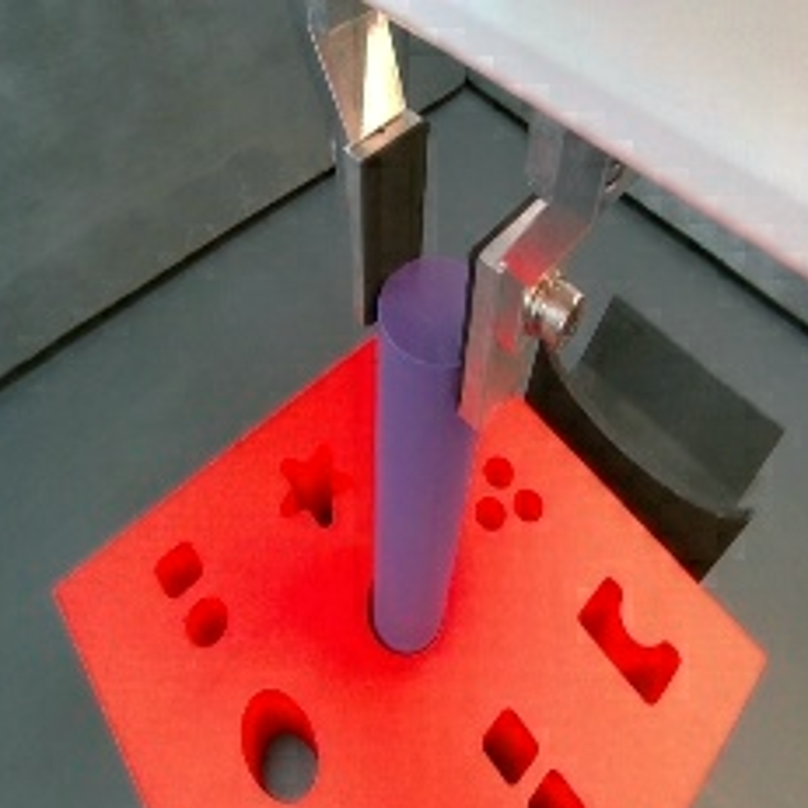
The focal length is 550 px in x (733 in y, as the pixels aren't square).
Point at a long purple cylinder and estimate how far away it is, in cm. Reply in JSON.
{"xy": [424, 449], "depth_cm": 15.6}
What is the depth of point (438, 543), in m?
0.186
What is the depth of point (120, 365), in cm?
36.3
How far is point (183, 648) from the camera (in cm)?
23.3
